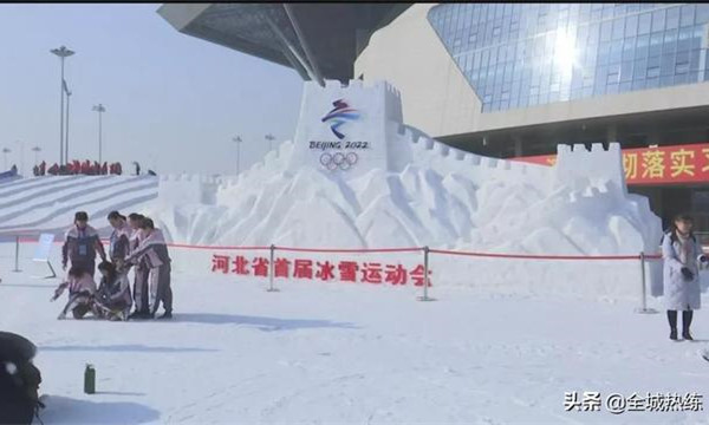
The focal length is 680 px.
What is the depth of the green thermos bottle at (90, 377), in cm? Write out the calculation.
Endpoints: (90, 363), (89, 394)
Physical span ~ 22.0 cm
Span in pixels = sqrt((90 - 89)**2 + (394 - 363)**2) = 31 px
Distance from the camera = focal length * physical span / span in pixels = 680 * 22.0 / 31 = 482.6 cm
